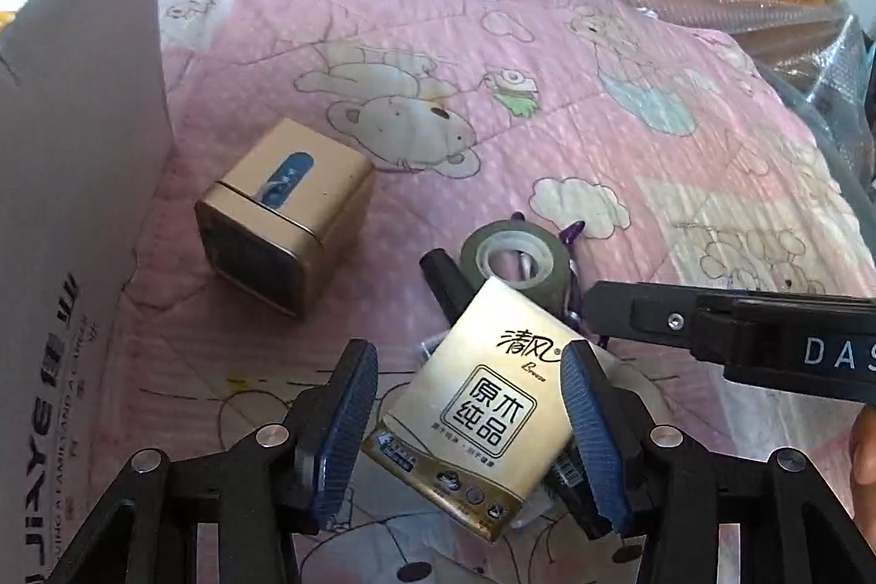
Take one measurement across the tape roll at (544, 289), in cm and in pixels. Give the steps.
Physical size ≈ 4.4 cm
Edge pixels: (463, 244), (569, 278)
Apparent size = √((569 - 463)² + (278 - 244)²) = 111 px
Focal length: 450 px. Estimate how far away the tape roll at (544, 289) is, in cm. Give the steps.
Depth = focal length × physical size / apparent size = 450 × 4.4 / 111 = 17.8 cm
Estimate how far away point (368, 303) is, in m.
0.175
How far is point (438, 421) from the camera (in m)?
0.127
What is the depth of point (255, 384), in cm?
14.1
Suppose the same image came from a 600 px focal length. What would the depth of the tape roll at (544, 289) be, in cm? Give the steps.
Depth = focal length × physical size / apparent size = 600 × 4.4 / 111 = 23.8 cm
